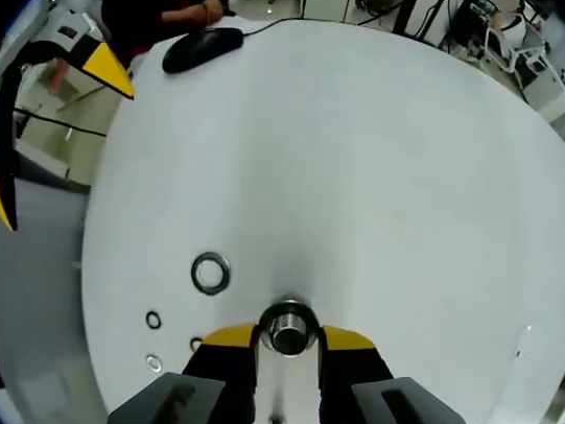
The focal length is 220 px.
does the camera sit more than 10 centimeters from the spot at [187, 346]
Return JSON.
Answer:
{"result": true}
What distance is the spot at [99, 161] from the camera at, in cm? A rough figure will do. Return JSON.
Answer:
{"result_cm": 20}
how far apart the spot at [187, 346] and the spot at [174, 230]
Answer in cm. A rough figure will do. Return JSON.
Answer:
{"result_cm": 10}
Quick check: how far is the spot at [273, 181] from the spot at [99, 161], in cm? A rough figure will do. Return JSON.
Answer:
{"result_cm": 23}
Quick one: depth of the spot at [174, 230], in cm? A rough figure will do. Return JSON.
Answer:
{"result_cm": 18}
Compare the depth of the spot at [175, 73] and the spot at [273, 181]. Which is farther? Return JSON.
Answer:
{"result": "spot at [175, 73]"}
In three-dimensional space, how far apart are the spot at [144, 137] and the spot at [291, 358], in cm? A rough figure will do. Return JSON.
Answer:
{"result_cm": 26}
Can you tell how far the spot at [291, 358] is from the camera, in cm? A rough figure will do. Return JSON.
Answer:
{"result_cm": 15}
